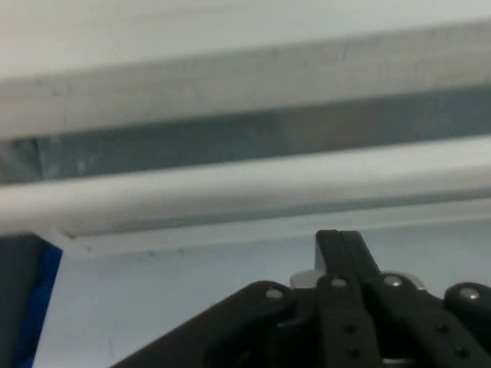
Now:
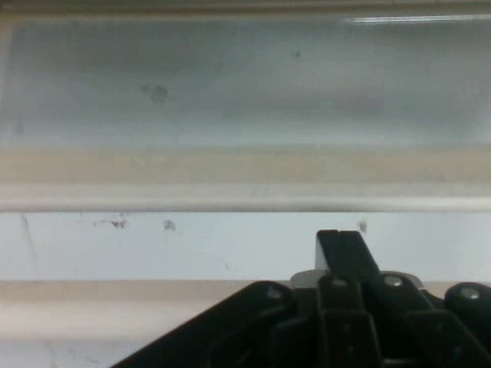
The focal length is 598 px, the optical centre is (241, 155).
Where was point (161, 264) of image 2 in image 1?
out of view
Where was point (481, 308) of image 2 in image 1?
on the gripper
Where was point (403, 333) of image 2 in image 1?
on the gripper
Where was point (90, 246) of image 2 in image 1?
out of view
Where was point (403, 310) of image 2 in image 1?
on the gripper
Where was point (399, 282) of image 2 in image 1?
on the gripper
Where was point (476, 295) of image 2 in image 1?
on the gripper
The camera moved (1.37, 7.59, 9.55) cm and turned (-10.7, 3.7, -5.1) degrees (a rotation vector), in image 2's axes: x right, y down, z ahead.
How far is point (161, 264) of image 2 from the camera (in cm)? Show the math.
Same point in image 1: out of view, so can't triangulate
Depth by eye ≈ 39.3 cm
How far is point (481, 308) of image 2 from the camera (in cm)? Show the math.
Same point in image 1: it moves with the camera, so can't triangulate
Depth by eye ≈ 12.8 cm
